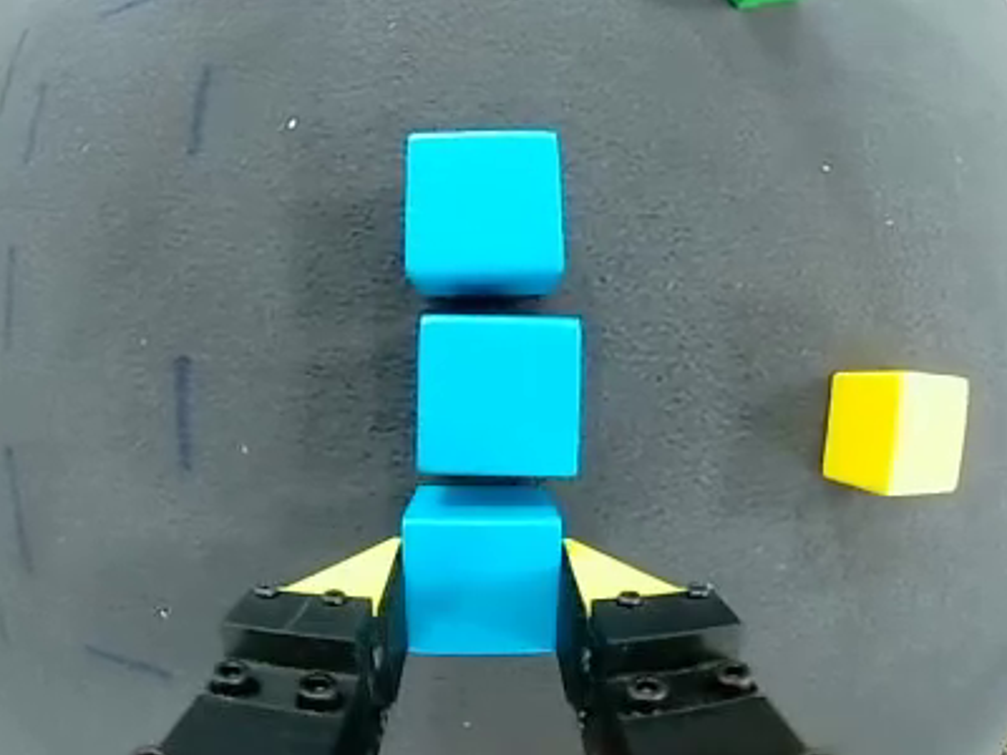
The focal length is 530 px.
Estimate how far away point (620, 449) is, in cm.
12.5
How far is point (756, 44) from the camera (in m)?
0.130
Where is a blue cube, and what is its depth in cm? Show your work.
Pixel: (487, 235)
Opposite edges: (406, 213), (562, 213)
Span in the image = 562 - 406 = 156 px
Real span ~ 3.0 cm
Depth = focal length * real span / span in the image = 530 * 3.0 / 156 = 10.2 cm
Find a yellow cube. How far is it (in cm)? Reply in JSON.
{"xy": [894, 436], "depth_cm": 9.4}
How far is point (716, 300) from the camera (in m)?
0.126
